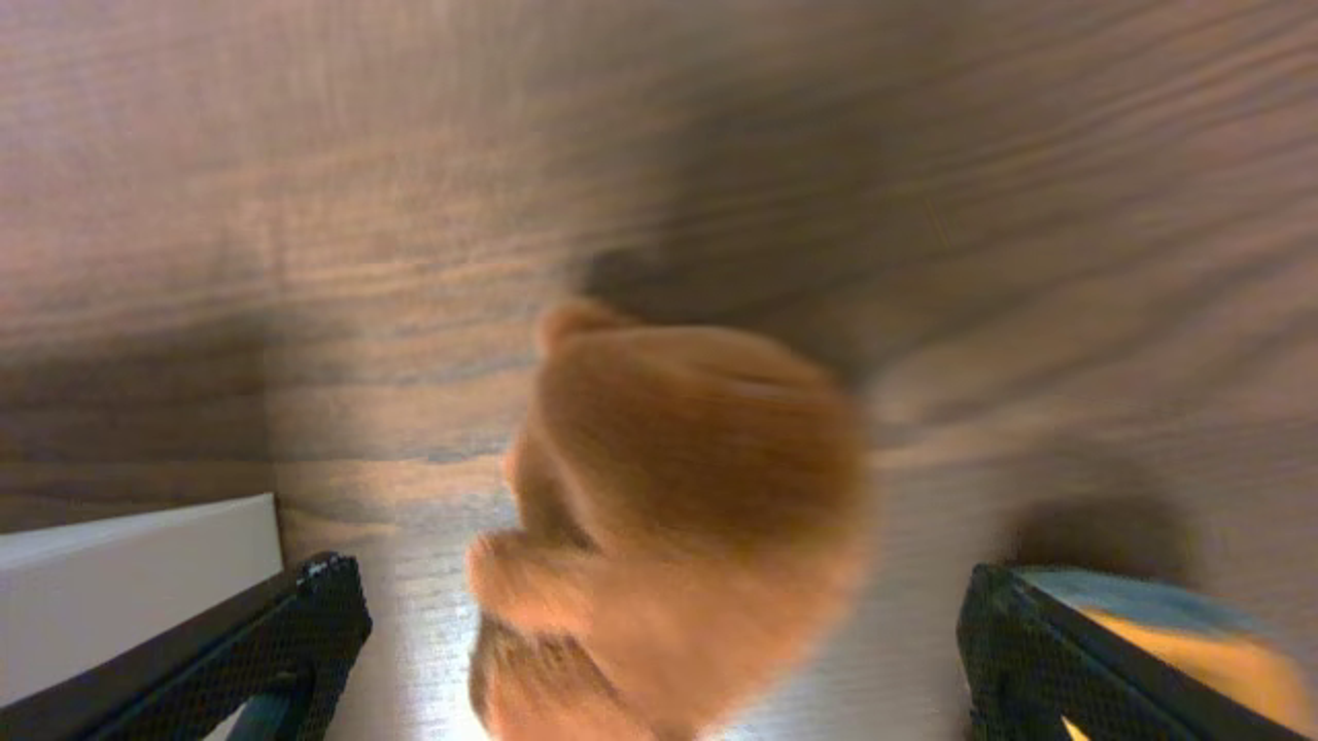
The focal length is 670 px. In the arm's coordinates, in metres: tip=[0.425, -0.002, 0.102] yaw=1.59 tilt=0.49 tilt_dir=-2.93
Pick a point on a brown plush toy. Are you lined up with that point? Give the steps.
Brown plush toy: pixel (674, 575)
Where the gripper would land: (670, 559)
Gap right in the image ≈ 0.001 m
Gap up in the image ≈ -0.003 m
Image right, in the arm's axes = (cos(yaw), sin(yaw)) = (cos(1.59), sin(1.59)) = (-0.019, 1.000)
Image up, in the arm's axes = (-sin(yaw), cos(yaw)) = (-1.000, -0.019)
Move = gap right * image right + gap up * image up = 0.001 * (-0.019, 1.000) + (-0.003) * (-1.000, -0.019) = (0.003, 0.001) m
Goal = tip + move = (0.425, -0.002) + (0.003, 0.001) = (0.428, -0.001) m
Distance to move = sqrt(0.003^2 + 0.001^2) = 0.003 m
Lined up (within 0.02 m)? 0.003 < 0.02, so yes
